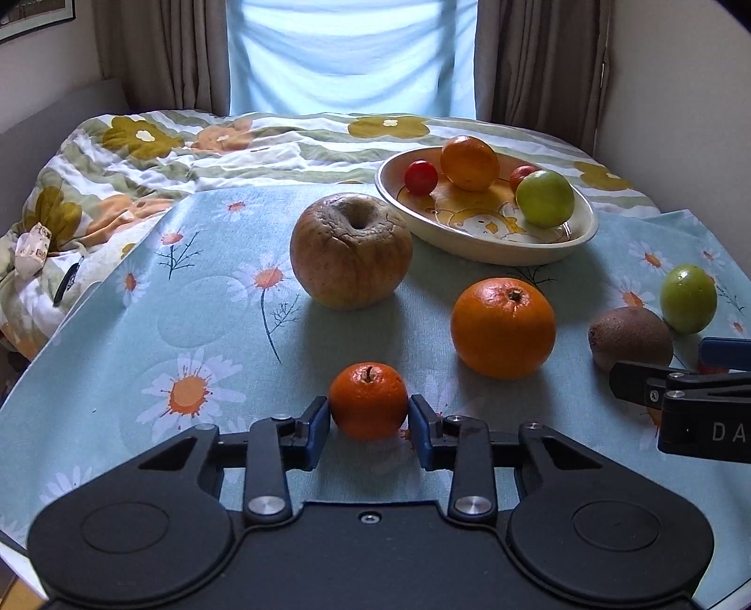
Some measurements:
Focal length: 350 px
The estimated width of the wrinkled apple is 6.9 centimeters.
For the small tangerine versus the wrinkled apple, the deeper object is the wrinkled apple.
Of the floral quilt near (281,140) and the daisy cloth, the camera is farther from the floral quilt.
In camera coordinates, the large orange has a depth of 15.9 centimeters.
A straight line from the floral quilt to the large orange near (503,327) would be 102.4 centimeters long.
